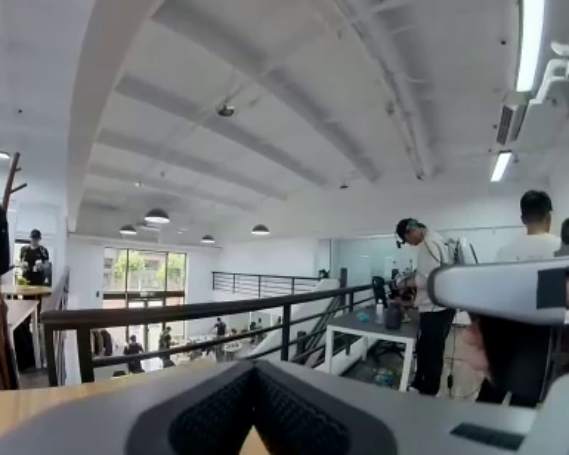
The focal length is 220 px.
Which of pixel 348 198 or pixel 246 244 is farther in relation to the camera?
pixel 246 244

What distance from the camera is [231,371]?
0.083 meters

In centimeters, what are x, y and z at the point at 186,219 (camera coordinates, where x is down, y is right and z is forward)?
(-30.7, -308.5, 665.5)

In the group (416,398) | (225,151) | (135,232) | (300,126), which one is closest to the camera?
(416,398)

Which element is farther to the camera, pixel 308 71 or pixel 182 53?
pixel 308 71

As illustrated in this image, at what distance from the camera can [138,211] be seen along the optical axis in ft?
18.882

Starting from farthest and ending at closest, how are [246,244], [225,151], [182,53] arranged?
[246,244] > [225,151] > [182,53]

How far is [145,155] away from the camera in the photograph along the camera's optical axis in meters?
3.682

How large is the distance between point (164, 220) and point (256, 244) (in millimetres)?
3240

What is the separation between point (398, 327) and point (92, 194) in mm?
6791

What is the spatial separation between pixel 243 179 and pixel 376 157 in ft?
10.187

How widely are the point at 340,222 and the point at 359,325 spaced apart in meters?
4.177

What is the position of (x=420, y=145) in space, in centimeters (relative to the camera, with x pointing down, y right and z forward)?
(-140.8, 230.0, 349.0)

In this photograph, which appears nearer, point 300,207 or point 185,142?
point 185,142

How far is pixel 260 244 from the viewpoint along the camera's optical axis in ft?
21.882

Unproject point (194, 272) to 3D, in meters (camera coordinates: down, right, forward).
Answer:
(1.342, -2.715, 6.243)

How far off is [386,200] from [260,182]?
319.7 cm

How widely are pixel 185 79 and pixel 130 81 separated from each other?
0.761 m

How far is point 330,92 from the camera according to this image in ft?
9.293

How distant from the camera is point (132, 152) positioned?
3.528m

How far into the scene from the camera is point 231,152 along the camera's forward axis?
4.411 meters

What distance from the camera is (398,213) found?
5052mm

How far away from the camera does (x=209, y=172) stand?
4770 millimetres
